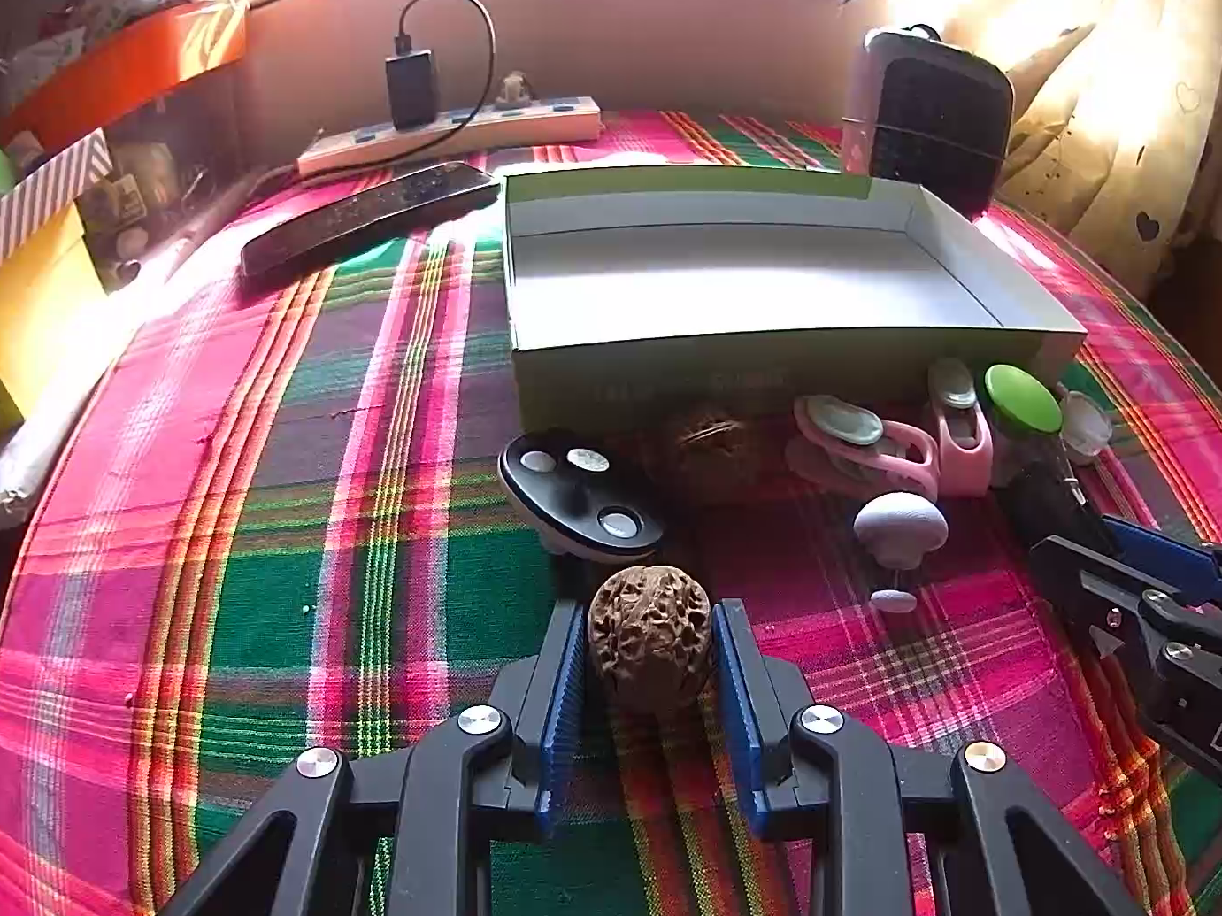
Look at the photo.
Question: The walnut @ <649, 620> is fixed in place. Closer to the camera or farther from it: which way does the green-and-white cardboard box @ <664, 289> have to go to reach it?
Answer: closer

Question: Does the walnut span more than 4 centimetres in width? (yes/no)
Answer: No.

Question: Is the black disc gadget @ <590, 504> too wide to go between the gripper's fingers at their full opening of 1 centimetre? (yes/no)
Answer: Yes.

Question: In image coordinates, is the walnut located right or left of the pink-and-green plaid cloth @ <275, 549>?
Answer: right

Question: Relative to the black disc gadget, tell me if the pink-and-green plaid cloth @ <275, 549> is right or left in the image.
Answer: left

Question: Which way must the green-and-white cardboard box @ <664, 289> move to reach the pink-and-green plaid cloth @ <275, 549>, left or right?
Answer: left

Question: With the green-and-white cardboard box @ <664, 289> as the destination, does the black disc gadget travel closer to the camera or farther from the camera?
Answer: farther

